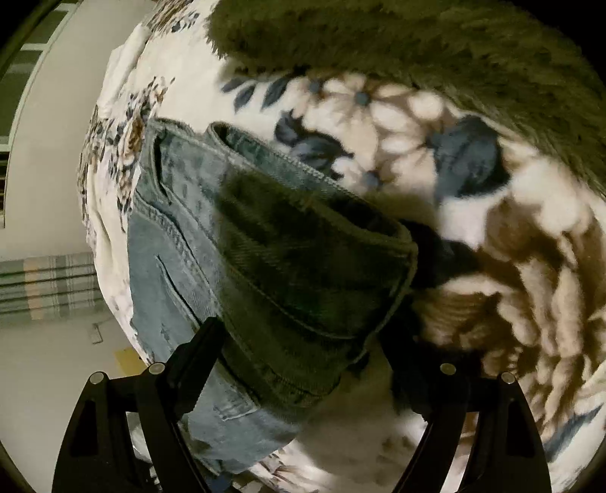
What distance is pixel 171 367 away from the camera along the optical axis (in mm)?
71

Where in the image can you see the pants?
[181, 235]

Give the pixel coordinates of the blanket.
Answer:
[398,113]

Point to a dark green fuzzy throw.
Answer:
[416,41]

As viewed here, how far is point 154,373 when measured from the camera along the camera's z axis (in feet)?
0.209
